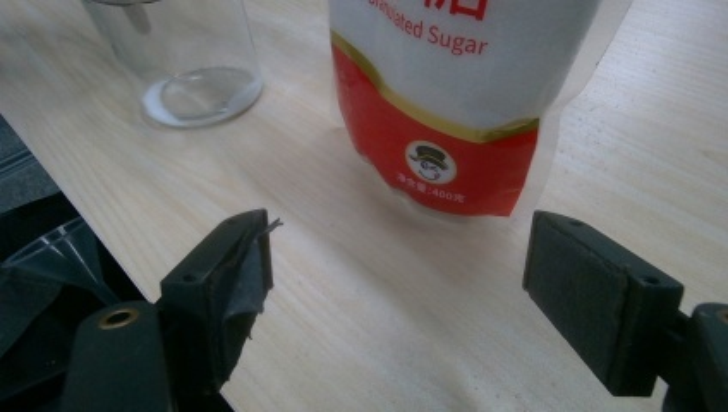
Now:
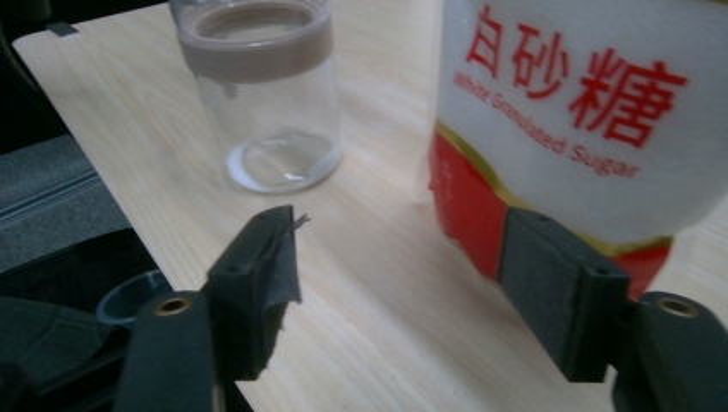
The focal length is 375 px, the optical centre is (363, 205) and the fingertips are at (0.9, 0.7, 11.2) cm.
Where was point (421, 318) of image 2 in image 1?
[335, 233]
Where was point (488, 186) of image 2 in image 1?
[374, 87]
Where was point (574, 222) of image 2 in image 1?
[443, 110]
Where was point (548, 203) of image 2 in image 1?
[421, 95]
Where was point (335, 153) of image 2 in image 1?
[256, 85]
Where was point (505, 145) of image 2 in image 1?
[380, 40]
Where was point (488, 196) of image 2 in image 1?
[377, 100]
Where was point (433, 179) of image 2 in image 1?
[337, 95]
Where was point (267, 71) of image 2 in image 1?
out of view
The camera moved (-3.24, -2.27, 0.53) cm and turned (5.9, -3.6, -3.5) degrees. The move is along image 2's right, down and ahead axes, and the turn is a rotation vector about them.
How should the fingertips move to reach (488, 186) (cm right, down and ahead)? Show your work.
In image 1: (374, 87)
Lens distortion: small
With the camera's turn undone = (374, 87) rotated by (-5.9, 3.6, 3.5) degrees = (403, 129)
Parallax in x = 403 - 488 = -85 px
Pixels from centre = 403 - 363 = 40 px
Depth = (focal length * move right - pixels from centre * move ahead) / parallax = (375 * (-3.24) - 40 * 0.53) / (-85) = (-1215 - 21.2) / (-85) = -1236.2 / (-85) = 14.5 cm
Right of the camera = (x - centre x) * depth / focal length = (488 - 363) * 14.5 / 375 = 4.8 cm
Down from the camera = (y - centre y) * depth / focal length = (186 - 205) * 14.5 / 375 = -0.7 cm
Offset = (right, down, depth) - fingertips = (4.8, -0.7, 14.5) - (0.9, 0.7, 11.2) = (3.9, -1.4, 3.3) cm
Would closing now pinch that exact spot? no
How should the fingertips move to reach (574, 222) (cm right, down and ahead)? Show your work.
In image 1: (443, 110)
Lens distortion: small
With the camera's turn undone = (443, 110) rotated by (-5.9, 3.6, 3.5) degrees = (471, 155)
Parallax in x = 471 - 574 = -103 px
Pixels from centre = 471 - 363 = 108 px
Depth = (focal length * move right - pixels from centre * move ahead) / parallax = (375 * (-3.24) - 108 * 0.53) / (-103) = (-1215 - 57.24) / (-103) = -1272.24 / (-103) = 12.4 cm
Right of the camera = (x - centre x) * depth / focal length = (574 - 363) * 12.4 / 375 = 7.0 cm
Down from the camera = (y - centre y) * depth / focal length = (222 - 205) * 12.4 / 375 = 0.6 cm
Offset = (right, down, depth) - fingertips = (7.0, 0.6, 12.4) - (0.9, 0.7, 11.2) = (6.1, -0.1, 1.2) cm
Would closing now pinch that exact spot? no
